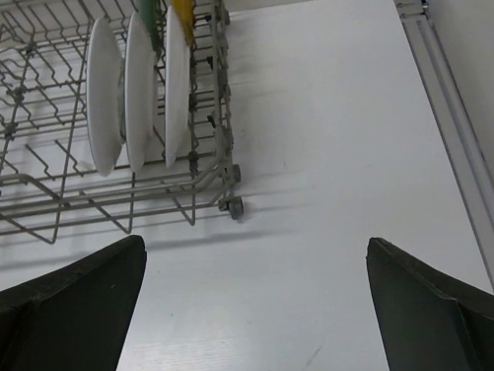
Question: which direction does the dish rack seen at [39, 164] have to move sideways to be centered in the pic?
[1] left [2] right
Answer: [2]

Question: Which direction in the image, down or up, should the large plate seen at [104, 51] be moved toward the dish rack seen at [39, 164]?
[1] down [2] up
Answer: [1]

Question: what sideways direction should the large plate seen at [104, 51] move in to be centred in the image horizontally?
[1] left [2] right
Answer: [2]

